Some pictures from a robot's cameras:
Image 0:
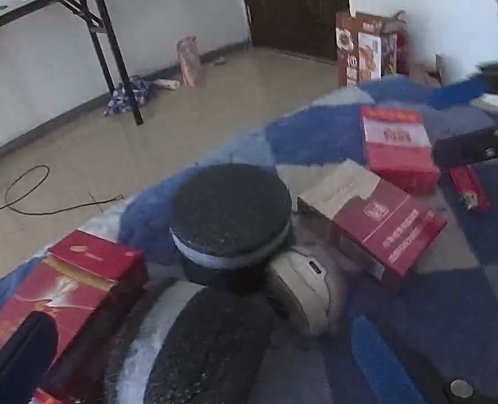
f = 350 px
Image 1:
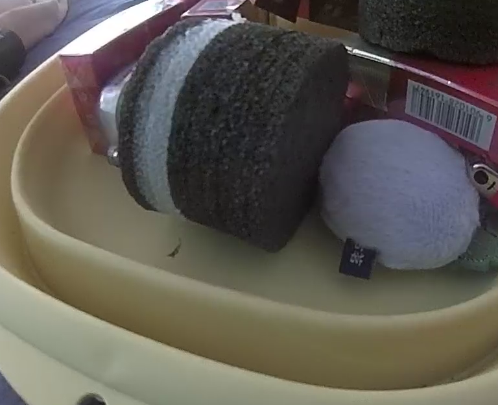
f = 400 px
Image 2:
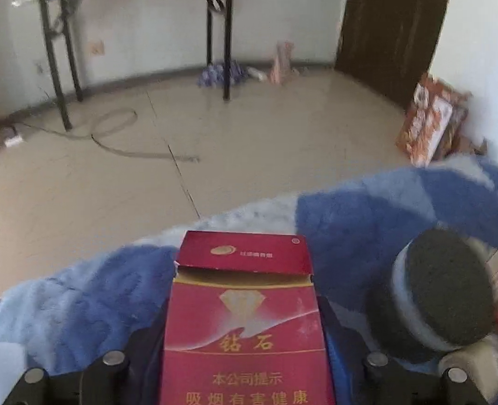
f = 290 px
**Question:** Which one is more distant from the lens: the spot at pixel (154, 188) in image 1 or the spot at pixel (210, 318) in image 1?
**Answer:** the spot at pixel (154, 188) in image 1

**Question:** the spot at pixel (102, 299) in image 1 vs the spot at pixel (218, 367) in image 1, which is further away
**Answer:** the spot at pixel (102, 299) in image 1

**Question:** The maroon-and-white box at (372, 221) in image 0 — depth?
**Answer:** 0.21 meters

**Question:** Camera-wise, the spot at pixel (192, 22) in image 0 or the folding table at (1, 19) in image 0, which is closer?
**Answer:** the folding table at (1, 19) in image 0

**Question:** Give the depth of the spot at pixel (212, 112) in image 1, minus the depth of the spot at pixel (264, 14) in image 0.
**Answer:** -1.94 meters

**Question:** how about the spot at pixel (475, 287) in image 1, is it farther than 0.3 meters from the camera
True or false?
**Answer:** false

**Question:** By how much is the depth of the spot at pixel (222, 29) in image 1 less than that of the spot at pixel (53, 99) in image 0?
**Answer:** 1.45 meters

